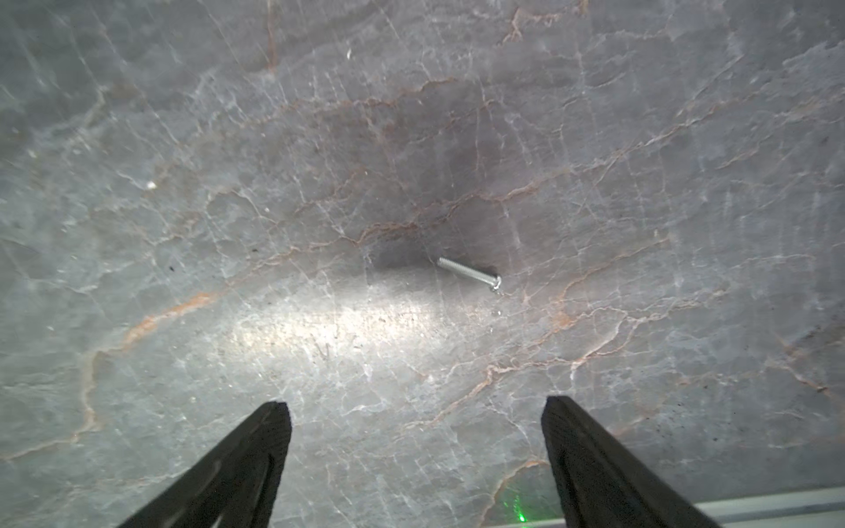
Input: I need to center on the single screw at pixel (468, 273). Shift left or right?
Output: right
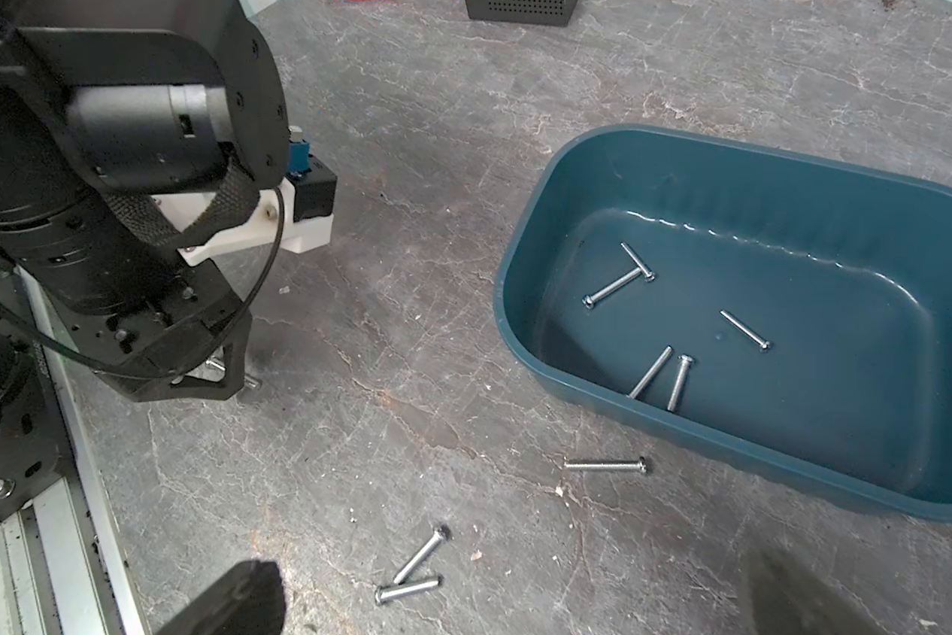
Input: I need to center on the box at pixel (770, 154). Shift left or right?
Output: right
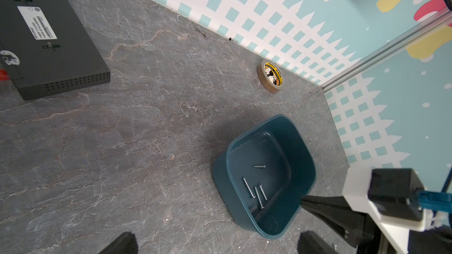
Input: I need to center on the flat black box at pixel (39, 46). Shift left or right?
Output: left
